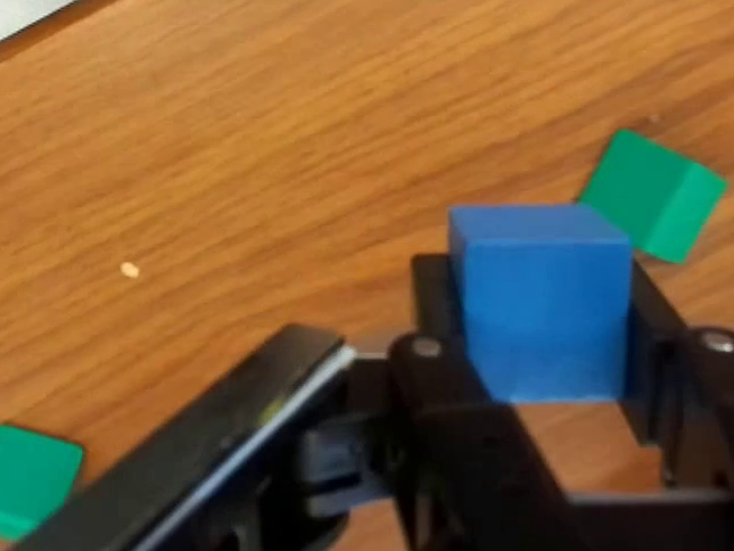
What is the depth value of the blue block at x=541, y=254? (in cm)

14.4

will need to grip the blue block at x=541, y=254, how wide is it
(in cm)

2.9

